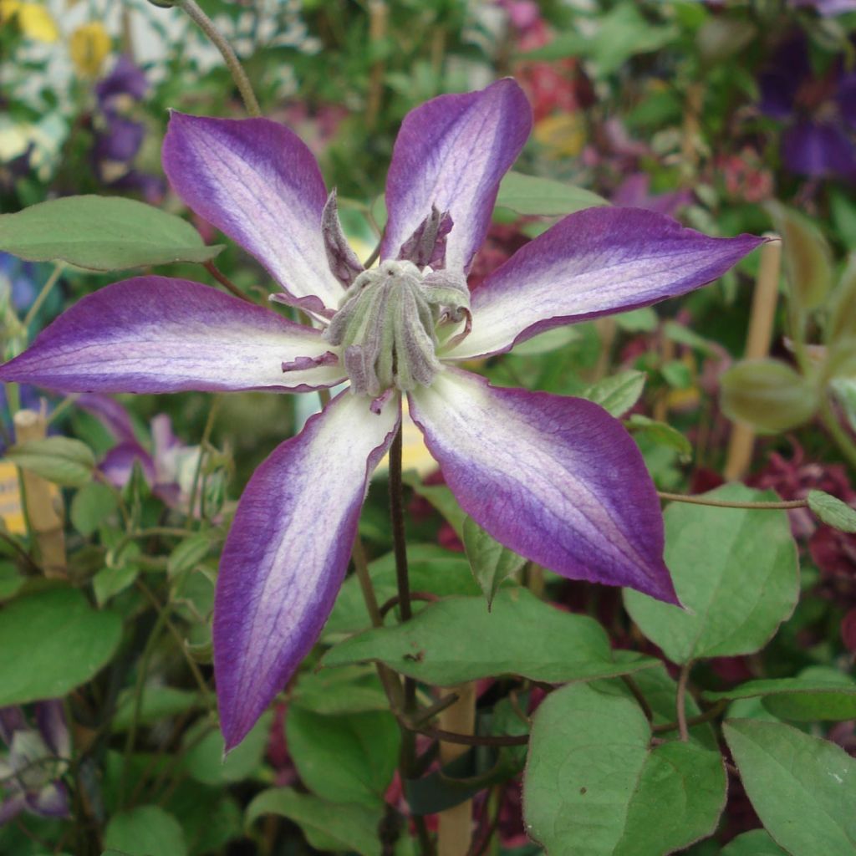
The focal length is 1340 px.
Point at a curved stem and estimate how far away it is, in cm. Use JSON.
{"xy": [734, 504], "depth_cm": 27.2}
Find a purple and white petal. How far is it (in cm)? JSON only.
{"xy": [291, 553], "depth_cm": 23.3}
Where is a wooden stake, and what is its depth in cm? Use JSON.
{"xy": [756, 349], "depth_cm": 44.7}
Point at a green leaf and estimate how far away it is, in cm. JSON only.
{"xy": [489, 644], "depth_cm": 26.3}
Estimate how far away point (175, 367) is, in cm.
24.6
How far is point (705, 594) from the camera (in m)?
0.288
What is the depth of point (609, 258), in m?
0.256
